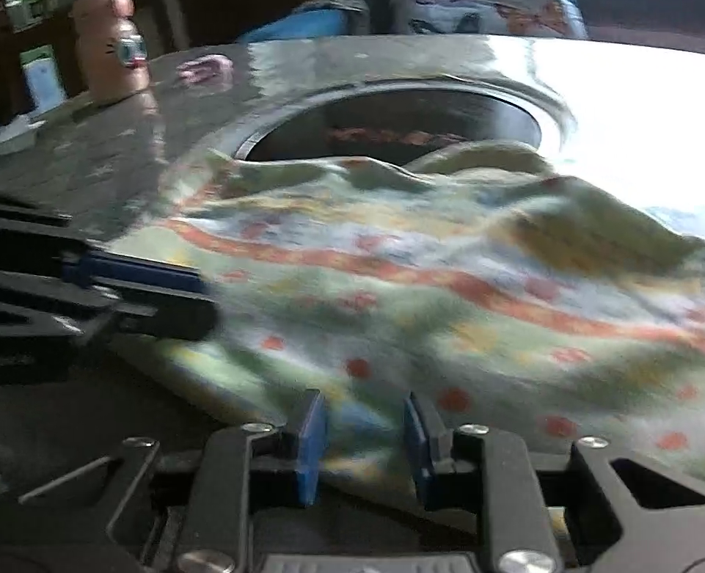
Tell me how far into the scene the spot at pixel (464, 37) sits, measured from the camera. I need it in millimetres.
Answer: About 646 mm
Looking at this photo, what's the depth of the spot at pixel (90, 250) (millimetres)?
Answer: About 200 mm
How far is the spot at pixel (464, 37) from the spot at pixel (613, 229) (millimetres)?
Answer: About 518 mm
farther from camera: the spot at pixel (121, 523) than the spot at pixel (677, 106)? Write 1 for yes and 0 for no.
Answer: 0
